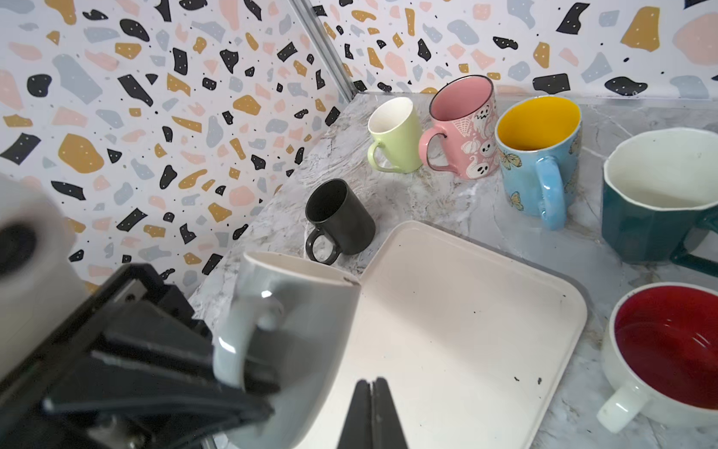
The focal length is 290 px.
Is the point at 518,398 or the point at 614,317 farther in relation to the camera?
the point at 518,398

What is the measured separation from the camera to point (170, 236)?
686 millimetres

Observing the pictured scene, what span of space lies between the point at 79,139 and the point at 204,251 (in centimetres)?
30.5

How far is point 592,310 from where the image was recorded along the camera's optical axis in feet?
0.948

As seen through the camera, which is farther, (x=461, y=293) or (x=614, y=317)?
(x=461, y=293)

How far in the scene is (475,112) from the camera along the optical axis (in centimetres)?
36.4

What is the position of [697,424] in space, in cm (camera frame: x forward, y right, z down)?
(19.4, 24.2, 13.3)

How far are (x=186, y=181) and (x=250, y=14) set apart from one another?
1.237ft

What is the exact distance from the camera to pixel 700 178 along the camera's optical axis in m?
0.236

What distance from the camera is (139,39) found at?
0.569 m

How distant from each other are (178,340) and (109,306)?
0.042 metres

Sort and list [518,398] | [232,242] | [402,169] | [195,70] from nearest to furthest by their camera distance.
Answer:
1. [518,398]
2. [402,169]
3. [195,70]
4. [232,242]

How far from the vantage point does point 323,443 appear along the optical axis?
35.0 cm

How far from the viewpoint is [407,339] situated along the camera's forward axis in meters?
0.369

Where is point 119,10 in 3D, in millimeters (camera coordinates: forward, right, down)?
(543, -427, -358)

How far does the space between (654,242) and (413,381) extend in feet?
0.881

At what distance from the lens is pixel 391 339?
1.244 ft

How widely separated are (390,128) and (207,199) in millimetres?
474

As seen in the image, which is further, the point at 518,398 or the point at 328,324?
the point at 518,398

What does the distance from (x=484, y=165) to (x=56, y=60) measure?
0.723 m

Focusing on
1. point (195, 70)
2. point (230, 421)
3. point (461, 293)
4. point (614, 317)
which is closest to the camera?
point (230, 421)

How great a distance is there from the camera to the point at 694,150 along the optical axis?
232mm

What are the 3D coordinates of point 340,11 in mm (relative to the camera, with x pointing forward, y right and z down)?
(668, -41, -452)
